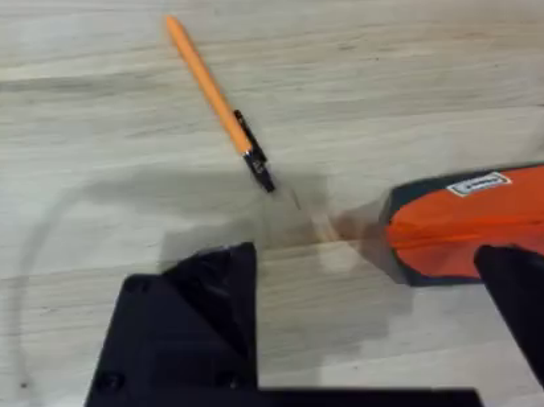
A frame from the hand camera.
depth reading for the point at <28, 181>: 0.333 m
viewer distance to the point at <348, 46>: 0.373 m
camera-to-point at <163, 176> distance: 0.346 m
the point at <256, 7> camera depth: 0.364 m
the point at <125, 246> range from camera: 0.340 m
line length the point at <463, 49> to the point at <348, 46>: 0.093 m
